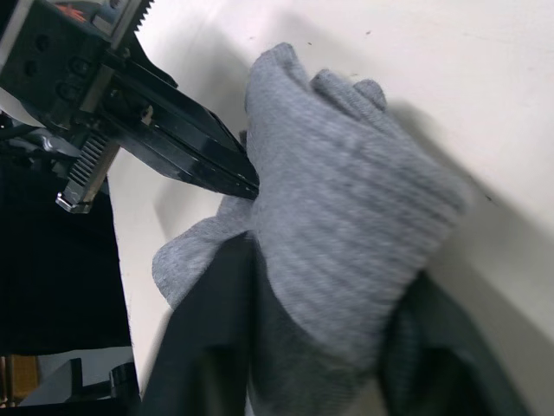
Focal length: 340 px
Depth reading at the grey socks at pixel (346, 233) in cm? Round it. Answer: Around 6 cm
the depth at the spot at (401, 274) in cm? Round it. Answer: Around 6 cm
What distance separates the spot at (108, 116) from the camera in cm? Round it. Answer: Around 14 cm
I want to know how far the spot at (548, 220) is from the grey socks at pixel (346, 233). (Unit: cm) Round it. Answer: Around 6 cm
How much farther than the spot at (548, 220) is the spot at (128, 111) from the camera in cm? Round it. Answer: Around 5 cm
